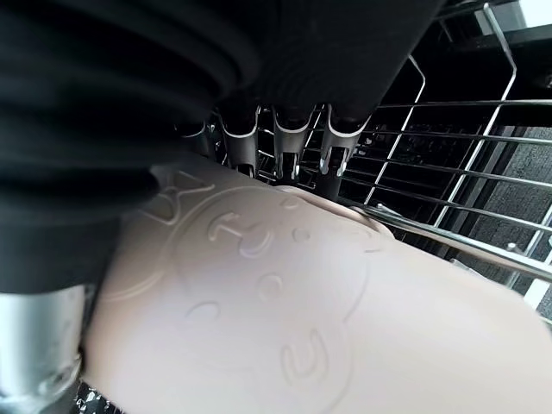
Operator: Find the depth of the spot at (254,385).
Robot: About 6.6 centimeters.
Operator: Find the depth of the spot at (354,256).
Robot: About 8.0 centimeters.
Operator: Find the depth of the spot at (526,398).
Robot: About 6.6 centimeters.
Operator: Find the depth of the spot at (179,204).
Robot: About 8.6 centimeters.
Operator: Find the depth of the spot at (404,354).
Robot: About 6.8 centimeters.
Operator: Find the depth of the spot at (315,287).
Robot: About 7.5 centimeters.
